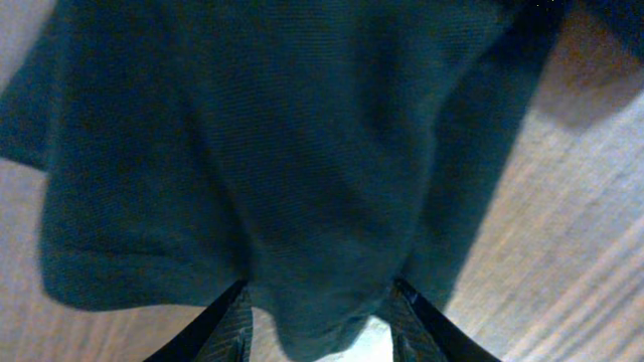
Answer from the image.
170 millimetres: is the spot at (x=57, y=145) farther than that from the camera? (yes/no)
No
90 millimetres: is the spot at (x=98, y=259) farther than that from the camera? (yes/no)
Yes
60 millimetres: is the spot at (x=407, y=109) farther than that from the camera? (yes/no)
Yes
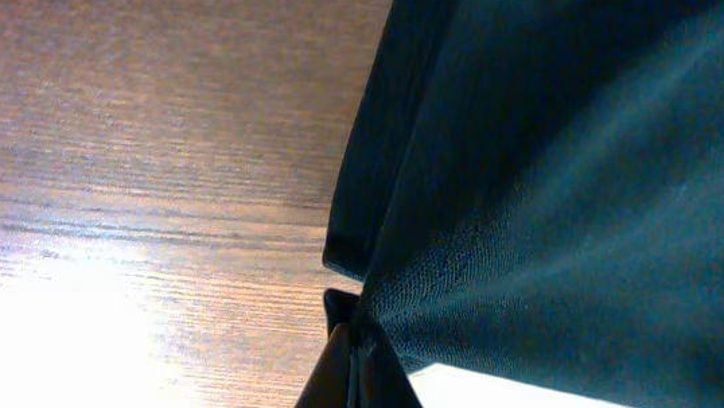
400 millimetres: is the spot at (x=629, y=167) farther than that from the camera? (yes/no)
No
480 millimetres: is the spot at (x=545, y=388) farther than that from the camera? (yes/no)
No
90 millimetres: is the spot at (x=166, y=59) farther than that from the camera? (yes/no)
Yes
